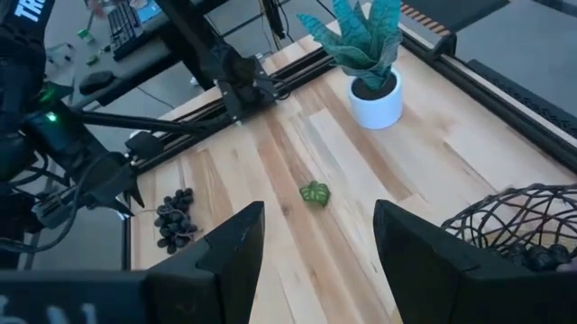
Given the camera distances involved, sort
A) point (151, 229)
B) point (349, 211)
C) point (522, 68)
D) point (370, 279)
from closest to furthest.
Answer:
point (370, 279)
point (349, 211)
point (151, 229)
point (522, 68)

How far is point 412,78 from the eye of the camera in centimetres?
59.9

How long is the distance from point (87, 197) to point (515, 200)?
59.7 cm

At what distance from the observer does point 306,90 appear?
0.693 m

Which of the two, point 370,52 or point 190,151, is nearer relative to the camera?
point 370,52

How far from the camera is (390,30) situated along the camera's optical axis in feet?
1.478

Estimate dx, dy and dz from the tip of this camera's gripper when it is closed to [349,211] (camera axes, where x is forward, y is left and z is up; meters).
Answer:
(0.375, -0.084, -0.059)

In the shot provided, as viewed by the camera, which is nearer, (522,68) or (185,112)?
(185,112)

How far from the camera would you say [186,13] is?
50.5 cm

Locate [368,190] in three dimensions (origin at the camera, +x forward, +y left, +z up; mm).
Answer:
(494, -129, -43)

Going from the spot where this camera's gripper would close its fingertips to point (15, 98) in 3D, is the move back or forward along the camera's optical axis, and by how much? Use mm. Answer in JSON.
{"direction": "forward", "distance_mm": 205}

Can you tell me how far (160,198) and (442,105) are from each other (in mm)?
615

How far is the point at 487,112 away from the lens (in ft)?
1.642

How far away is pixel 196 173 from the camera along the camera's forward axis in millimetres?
660

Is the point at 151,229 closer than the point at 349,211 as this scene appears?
No

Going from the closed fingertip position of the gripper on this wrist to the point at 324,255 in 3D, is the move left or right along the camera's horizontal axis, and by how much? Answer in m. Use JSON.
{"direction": "right", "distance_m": 0.040}

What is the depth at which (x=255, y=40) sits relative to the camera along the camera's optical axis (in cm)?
257.8

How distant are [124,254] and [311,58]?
61.2 centimetres

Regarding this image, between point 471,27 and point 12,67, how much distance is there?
88.78 inches

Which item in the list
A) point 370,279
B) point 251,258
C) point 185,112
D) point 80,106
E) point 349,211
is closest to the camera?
point 251,258

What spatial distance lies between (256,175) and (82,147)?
29.9cm

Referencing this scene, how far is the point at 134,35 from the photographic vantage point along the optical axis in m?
0.987

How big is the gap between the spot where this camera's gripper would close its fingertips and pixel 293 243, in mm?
394

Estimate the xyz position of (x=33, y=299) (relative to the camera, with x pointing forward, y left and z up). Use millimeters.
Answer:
(36, 32, -17)

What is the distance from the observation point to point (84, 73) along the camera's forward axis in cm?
100.9

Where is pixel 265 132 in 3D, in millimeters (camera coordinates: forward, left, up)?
(658, 60, 73)

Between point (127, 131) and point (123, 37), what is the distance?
42.7 cm
